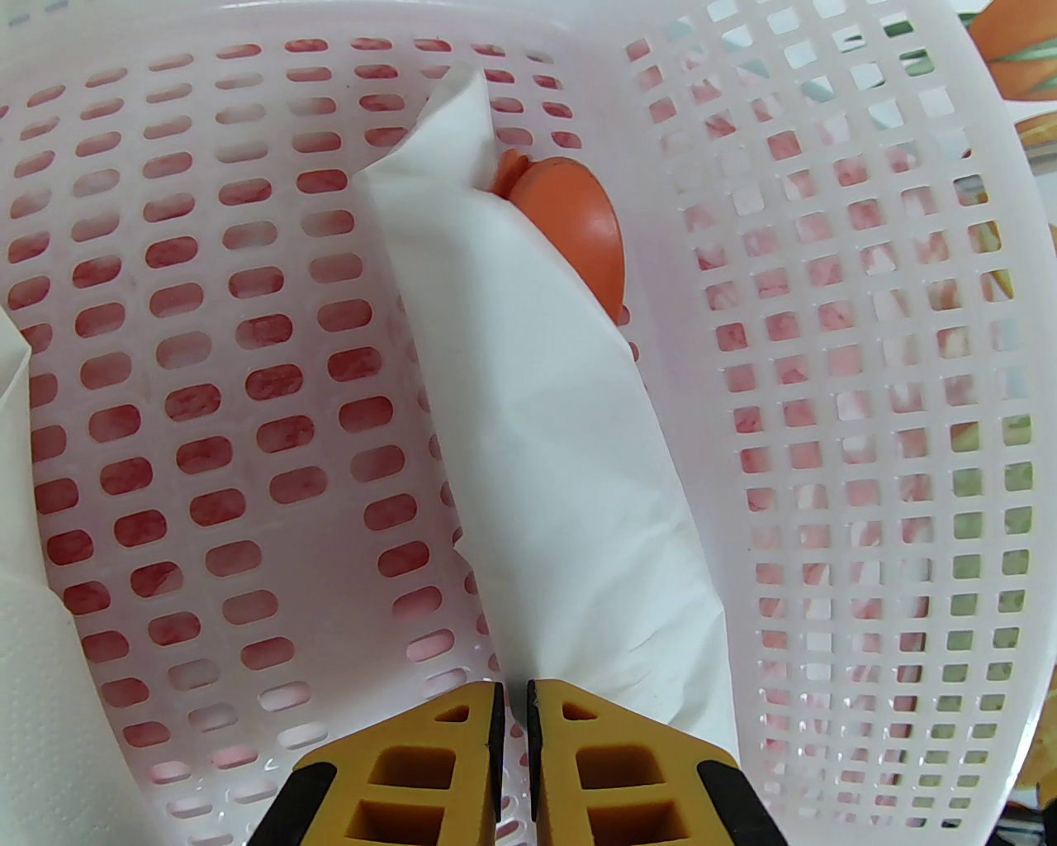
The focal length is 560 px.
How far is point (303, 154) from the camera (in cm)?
9.7
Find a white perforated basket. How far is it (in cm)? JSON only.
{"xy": [826, 330], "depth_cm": 11.4}
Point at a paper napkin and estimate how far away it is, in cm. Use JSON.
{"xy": [562, 429], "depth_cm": 10.2}
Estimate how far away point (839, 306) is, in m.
0.110
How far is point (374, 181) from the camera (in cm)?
10.2
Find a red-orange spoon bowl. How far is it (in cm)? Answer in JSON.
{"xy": [579, 223], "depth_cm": 11.1}
